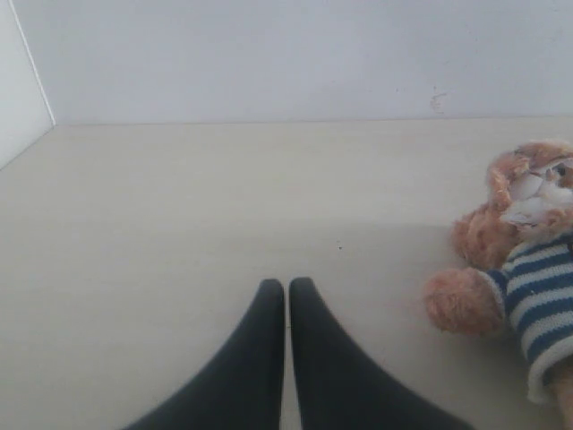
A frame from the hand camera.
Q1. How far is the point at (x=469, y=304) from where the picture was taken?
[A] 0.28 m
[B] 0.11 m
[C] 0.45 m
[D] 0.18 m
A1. A

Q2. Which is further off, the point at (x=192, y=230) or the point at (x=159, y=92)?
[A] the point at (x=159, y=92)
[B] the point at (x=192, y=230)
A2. A

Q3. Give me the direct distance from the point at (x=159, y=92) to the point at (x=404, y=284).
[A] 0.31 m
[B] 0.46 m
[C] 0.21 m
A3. B

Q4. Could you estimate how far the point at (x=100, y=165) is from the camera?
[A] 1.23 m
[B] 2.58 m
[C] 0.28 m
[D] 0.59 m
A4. D

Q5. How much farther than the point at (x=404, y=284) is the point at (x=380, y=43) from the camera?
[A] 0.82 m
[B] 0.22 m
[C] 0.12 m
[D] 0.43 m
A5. B

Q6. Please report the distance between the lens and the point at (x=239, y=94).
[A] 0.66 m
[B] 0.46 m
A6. A

